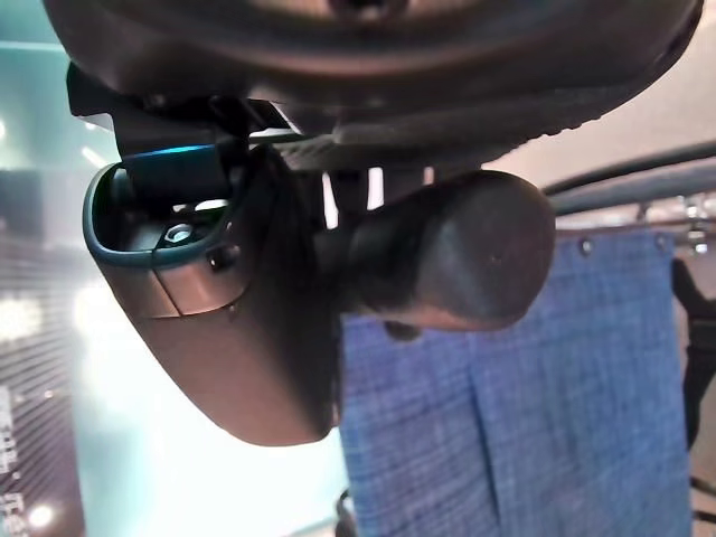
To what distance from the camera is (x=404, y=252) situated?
0.075 m

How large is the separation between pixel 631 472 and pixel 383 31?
448mm

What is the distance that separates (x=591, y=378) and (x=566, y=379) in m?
0.035

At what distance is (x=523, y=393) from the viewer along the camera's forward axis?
28.9 cm

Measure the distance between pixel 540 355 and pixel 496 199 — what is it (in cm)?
28.2

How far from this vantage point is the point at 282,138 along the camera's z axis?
74 millimetres

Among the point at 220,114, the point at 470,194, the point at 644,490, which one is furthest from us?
the point at 644,490

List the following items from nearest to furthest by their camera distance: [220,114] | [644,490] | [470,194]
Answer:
[220,114], [470,194], [644,490]

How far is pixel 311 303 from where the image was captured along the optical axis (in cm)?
7.7

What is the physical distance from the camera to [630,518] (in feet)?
1.036

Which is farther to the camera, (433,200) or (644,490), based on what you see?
(644,490)

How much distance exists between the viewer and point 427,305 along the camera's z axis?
0.073 meters

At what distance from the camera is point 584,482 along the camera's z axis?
30.0 cm

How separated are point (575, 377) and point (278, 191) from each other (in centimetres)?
35.6

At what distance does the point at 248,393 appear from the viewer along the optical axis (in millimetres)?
77

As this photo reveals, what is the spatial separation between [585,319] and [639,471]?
161 millimetres

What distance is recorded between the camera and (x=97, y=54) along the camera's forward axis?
40 mm

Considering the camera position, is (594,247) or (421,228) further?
(594,247)

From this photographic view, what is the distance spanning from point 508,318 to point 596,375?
338 mm

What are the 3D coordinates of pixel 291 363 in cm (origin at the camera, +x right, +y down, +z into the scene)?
(-1.5, 1.9, 7.6)

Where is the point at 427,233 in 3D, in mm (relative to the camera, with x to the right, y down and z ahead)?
(15, -10, 71)

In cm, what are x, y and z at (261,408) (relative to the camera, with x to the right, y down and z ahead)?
(-2.3, 3.1, 8.1)

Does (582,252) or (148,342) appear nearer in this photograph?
(148,342)
